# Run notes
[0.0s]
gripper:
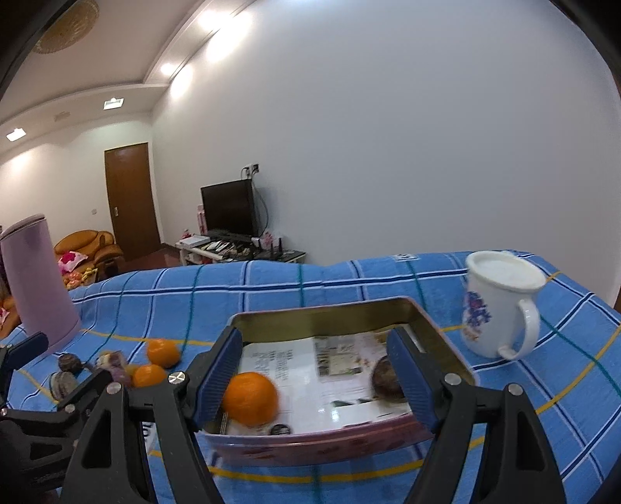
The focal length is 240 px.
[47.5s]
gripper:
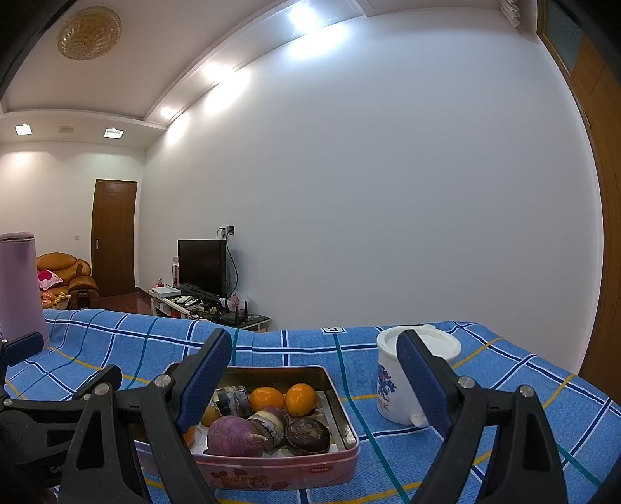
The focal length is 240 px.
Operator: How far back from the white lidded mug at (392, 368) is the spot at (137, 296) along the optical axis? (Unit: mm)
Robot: 3135
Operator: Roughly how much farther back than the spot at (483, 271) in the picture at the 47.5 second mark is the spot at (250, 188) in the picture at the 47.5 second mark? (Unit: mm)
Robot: 808
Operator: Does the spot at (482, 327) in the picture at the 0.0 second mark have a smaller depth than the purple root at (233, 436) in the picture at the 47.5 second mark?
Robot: Nope.
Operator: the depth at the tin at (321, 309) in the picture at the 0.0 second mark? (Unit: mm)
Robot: 256
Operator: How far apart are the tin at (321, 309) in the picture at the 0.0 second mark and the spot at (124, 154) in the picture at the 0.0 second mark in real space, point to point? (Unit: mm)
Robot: 4744
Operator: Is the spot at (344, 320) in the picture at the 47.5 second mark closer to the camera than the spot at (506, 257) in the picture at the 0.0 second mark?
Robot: Nope.
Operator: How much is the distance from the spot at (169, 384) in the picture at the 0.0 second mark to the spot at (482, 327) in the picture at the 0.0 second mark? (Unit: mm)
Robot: 263
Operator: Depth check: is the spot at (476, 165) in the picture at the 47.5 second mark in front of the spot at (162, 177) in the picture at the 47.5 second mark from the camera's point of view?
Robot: Yep.
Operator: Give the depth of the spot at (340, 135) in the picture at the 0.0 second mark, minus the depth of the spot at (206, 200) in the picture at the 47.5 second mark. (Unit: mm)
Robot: -856
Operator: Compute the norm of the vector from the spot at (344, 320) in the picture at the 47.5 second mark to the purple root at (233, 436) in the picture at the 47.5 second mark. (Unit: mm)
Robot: 1210
